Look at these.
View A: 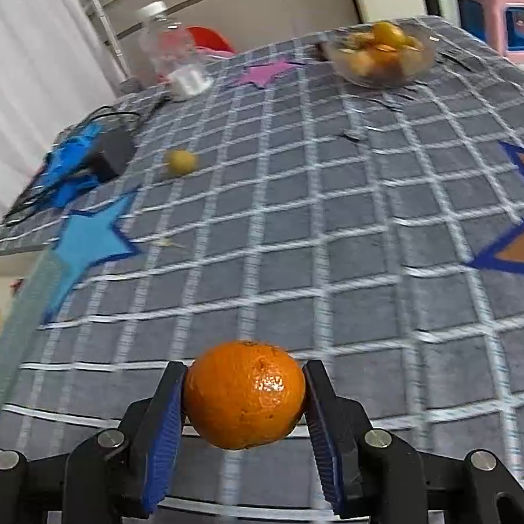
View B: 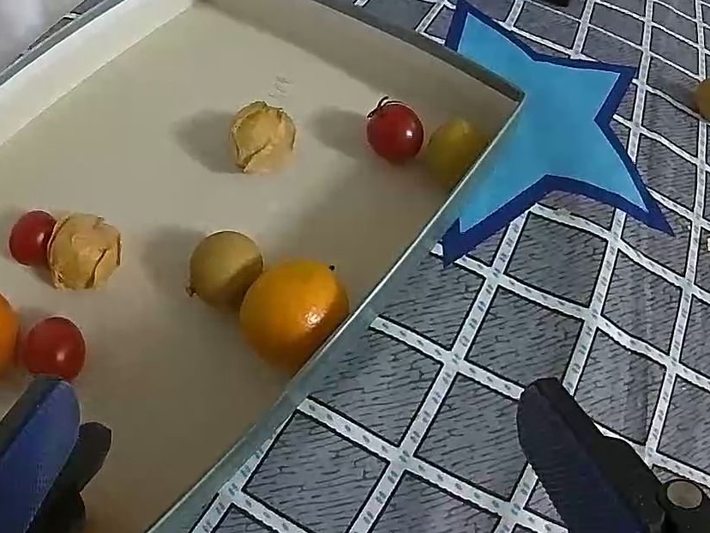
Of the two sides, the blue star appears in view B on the right.
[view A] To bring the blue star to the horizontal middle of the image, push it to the right.
